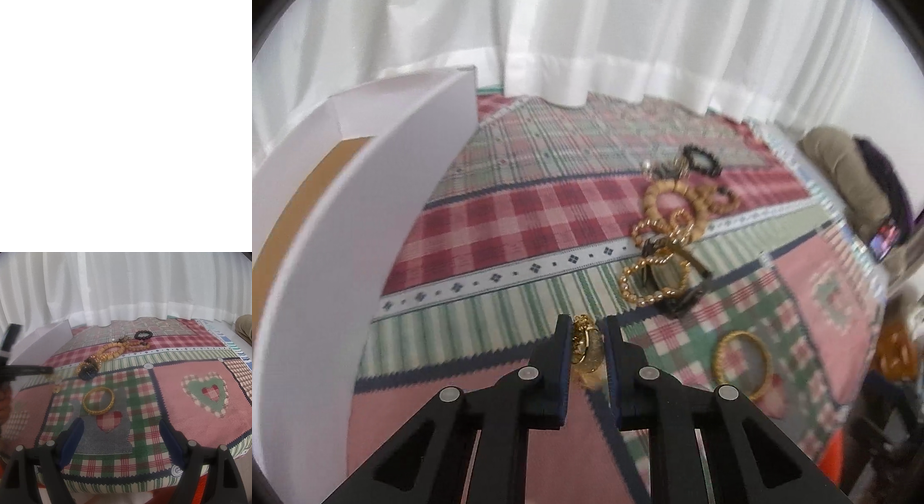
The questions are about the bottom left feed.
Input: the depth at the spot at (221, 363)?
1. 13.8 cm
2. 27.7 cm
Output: 2. 27.7 cm
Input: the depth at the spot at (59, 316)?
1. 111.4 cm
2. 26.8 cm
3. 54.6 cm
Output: 3. 54.6 cm
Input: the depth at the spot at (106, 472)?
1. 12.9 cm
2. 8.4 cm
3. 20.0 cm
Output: 1. 12.9 cm
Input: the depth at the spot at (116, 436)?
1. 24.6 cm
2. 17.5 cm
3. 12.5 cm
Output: 2. 17.5 cm
